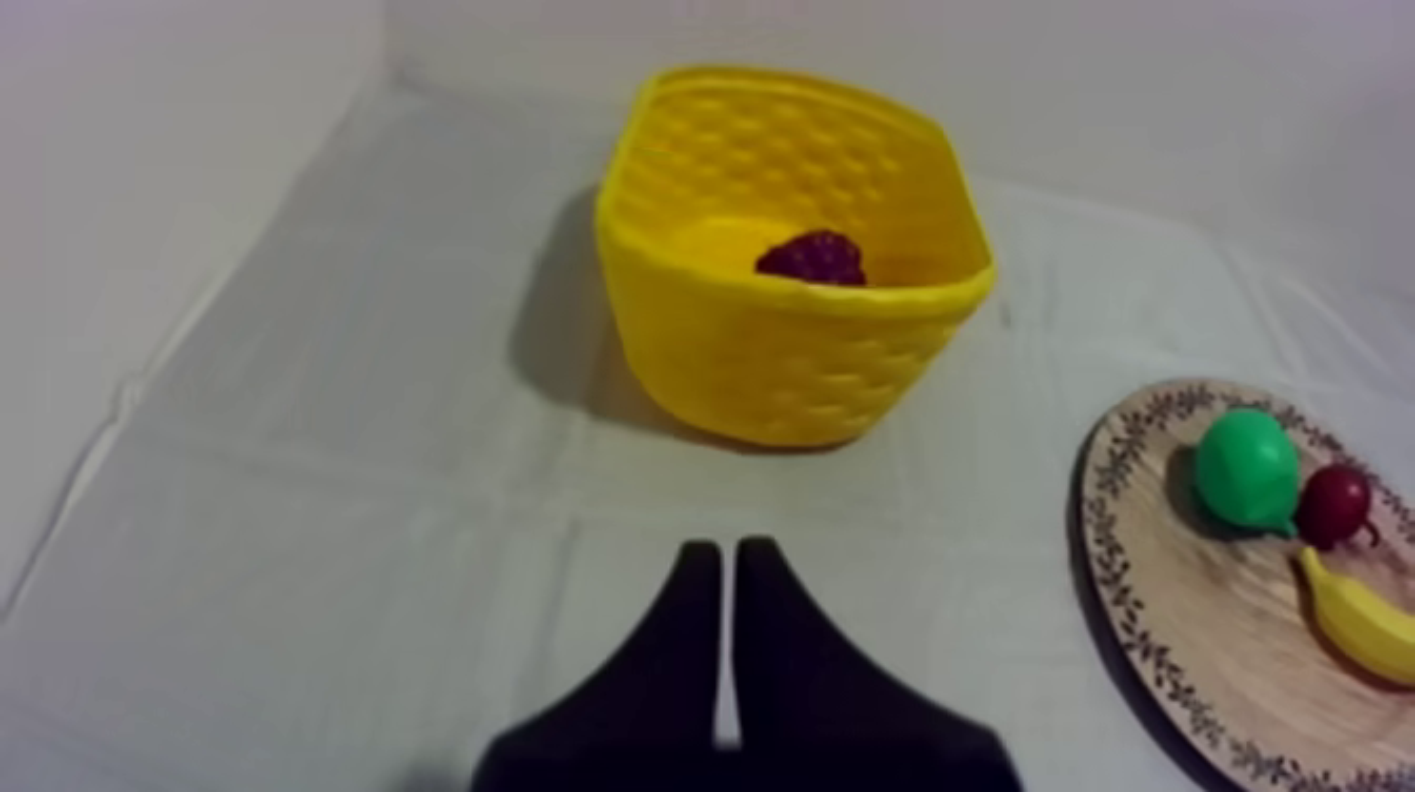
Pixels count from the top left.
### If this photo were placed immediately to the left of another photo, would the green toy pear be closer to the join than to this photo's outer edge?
yes

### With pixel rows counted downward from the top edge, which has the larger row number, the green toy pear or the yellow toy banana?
the yellow toy banana

